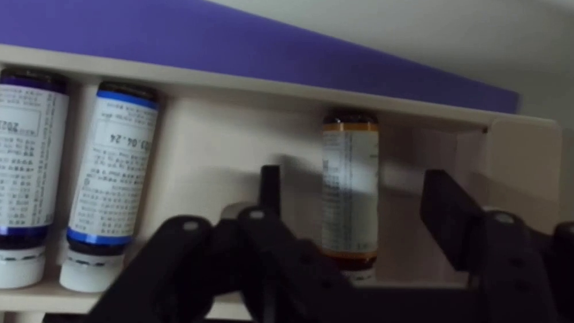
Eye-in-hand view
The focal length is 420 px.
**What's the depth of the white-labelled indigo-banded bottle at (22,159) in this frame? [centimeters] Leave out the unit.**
15.3

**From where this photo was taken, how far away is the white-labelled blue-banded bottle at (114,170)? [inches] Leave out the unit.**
6.4

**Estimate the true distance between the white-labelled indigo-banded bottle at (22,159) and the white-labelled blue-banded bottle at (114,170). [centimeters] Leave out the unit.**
3.1

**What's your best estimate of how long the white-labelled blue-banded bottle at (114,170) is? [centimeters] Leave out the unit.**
8.1

